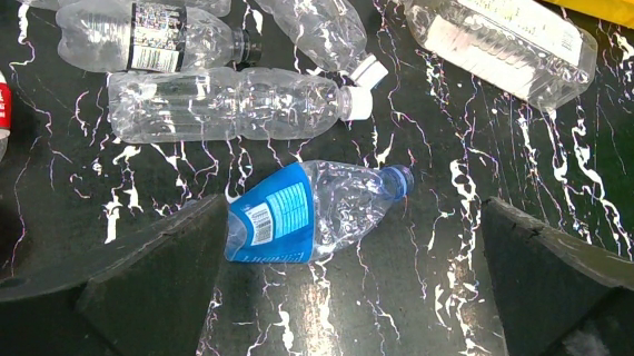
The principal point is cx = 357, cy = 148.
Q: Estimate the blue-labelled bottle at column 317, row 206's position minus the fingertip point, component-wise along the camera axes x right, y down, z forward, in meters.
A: [-0.029, 0.025, 0.188]
